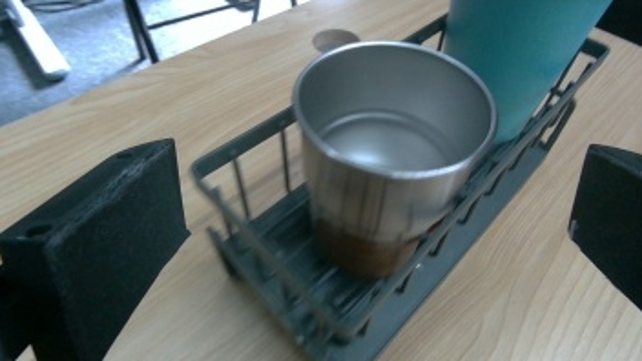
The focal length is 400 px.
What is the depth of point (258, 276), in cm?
20.0
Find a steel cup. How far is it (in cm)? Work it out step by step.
Location: (391, 159)
Edges: (383, 42), (416, 238)
Apparent span = √((416 - 383)² + (238 - 42)²) = 199 px
Real span ≈ 8.9 cm
Distance = focal length · real span / apparent span = 400 · 8.9 / 199 = 17.9 cm
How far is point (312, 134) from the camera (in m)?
0.135
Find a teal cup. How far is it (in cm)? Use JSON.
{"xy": [528, 13], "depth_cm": 17.7}
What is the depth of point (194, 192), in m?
0.276
